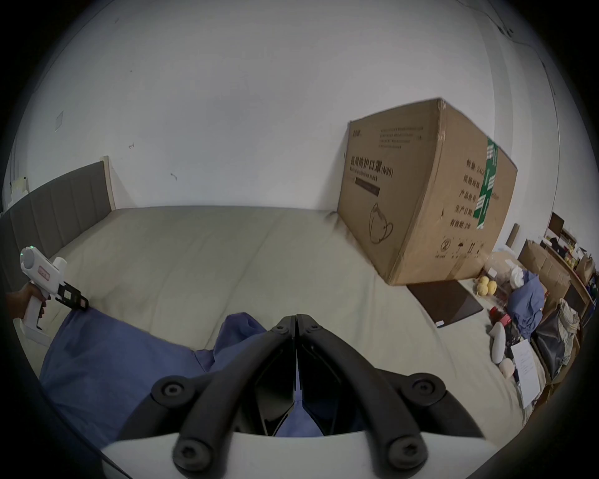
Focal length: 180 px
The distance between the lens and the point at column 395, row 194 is 0.433 m.
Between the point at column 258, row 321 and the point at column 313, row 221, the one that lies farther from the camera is the point at column 313, row 221.
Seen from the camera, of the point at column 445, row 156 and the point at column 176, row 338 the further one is the point at column 445, row 156.
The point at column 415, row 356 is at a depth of 0.246 m.
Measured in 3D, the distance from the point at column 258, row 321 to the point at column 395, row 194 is 0.460 m.
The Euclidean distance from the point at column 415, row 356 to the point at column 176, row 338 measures 0.446 m.
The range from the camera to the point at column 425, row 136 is 0.291 m.
